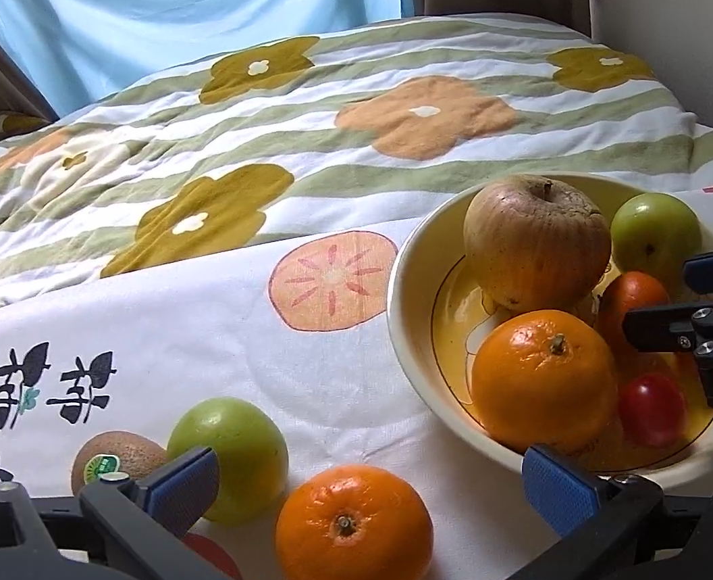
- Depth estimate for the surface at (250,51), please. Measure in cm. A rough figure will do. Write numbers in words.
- One hundred eleven centimetres
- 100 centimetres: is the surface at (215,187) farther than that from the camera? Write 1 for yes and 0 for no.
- 0
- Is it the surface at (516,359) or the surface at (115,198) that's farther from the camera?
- The surface at (115,198)
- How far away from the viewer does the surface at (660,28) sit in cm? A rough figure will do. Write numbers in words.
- Ninety-one centimetres
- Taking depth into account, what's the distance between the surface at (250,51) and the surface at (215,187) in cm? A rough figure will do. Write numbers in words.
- Fifty-seven centimetres
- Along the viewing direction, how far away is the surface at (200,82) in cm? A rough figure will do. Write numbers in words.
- One hundred eight centimetres
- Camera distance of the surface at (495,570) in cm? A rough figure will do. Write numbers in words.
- Seventeen centimetres
